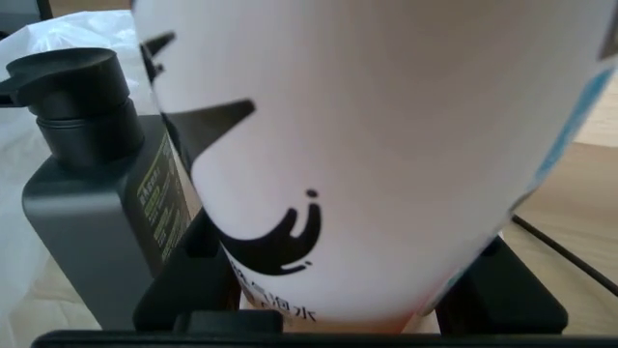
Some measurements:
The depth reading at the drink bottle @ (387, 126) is 0.047 m.
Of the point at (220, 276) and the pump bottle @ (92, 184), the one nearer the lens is the point at (220, 276).
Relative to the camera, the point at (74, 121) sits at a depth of 0.121 m.
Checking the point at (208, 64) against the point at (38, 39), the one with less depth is the point at (208, 64).
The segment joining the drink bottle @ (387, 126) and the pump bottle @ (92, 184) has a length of 0.124 m.
